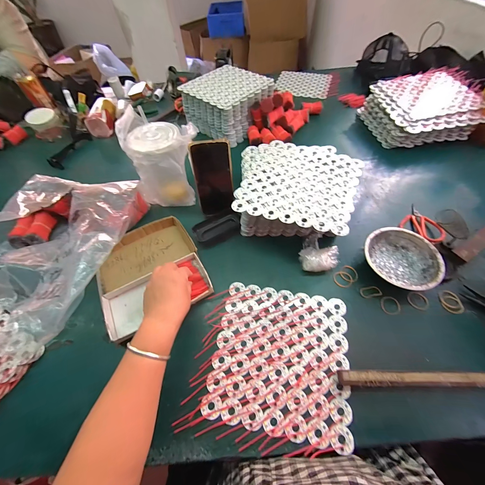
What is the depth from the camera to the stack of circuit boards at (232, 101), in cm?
73.9
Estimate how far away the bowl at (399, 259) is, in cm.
41.7
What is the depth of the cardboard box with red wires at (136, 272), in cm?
44.7
